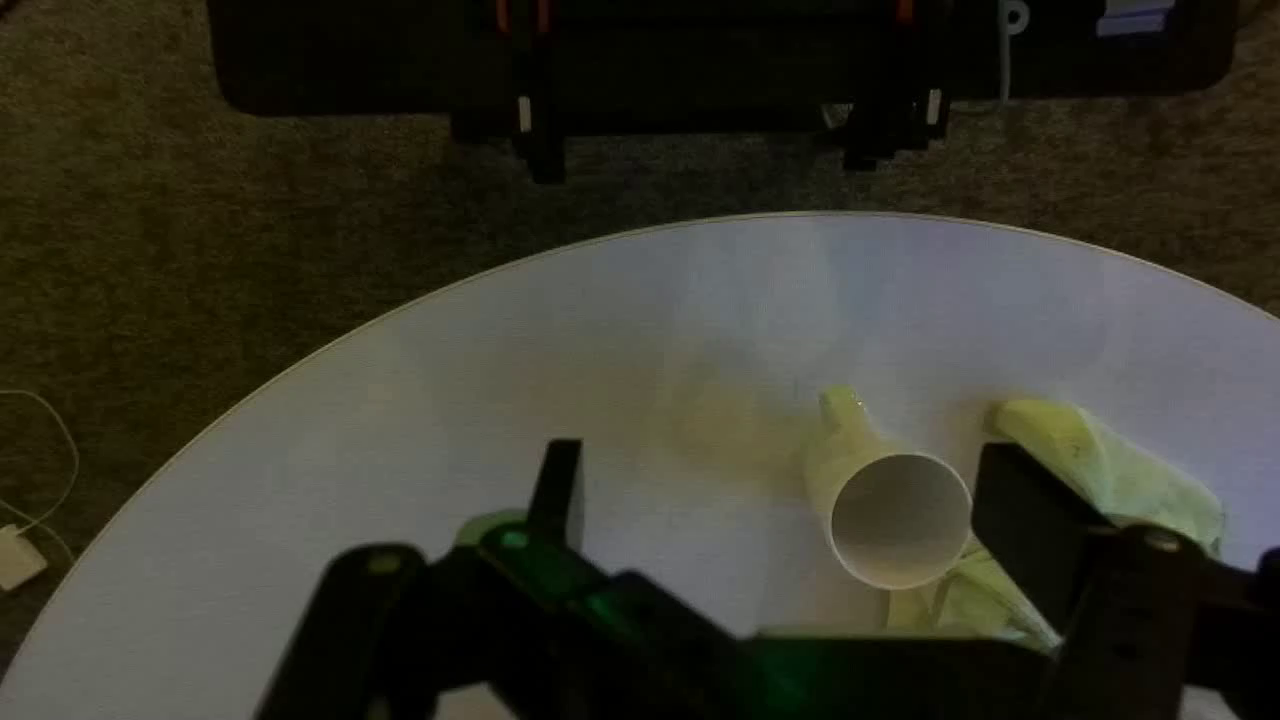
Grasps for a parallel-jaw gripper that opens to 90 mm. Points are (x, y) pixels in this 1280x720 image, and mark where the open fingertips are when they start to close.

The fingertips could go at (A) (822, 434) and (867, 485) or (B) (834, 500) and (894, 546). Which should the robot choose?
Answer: A

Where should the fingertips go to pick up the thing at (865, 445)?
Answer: [[807, 440], [871, 491]]

